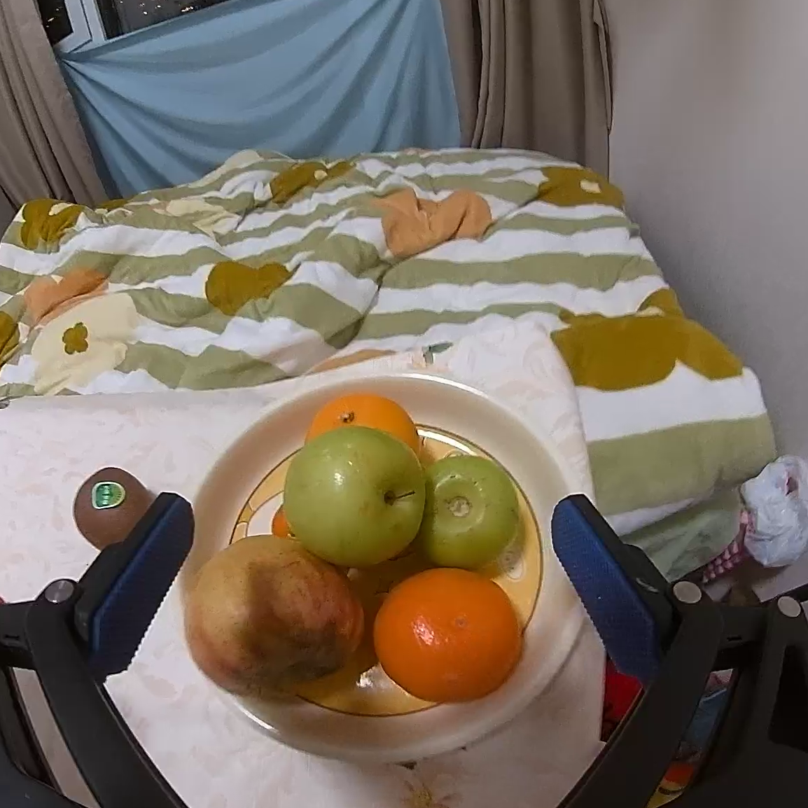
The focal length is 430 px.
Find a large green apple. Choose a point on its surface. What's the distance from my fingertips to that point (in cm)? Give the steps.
Where the fingertips would meet: at (373, 497), depth ≈ 12.9 cm
Large green apple: at (354, 492), depth ≈ 14.2 cm
Forward = object depth − fingertip depth = 14.2 − 12.9 = 1.3 cm
Right of the fingertips ≈ -0.6 cm
Down from the fingertips ≈ 0.2 cm
Distance = √(forward² + right² + down²) = √(1.3² + (-0.6)² + 0.2²) = 1.4 cm
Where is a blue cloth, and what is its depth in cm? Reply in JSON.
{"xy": [331, 65], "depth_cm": 107.7}
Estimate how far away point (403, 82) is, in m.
1.114
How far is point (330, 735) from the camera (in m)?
0.128
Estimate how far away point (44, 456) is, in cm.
28.9
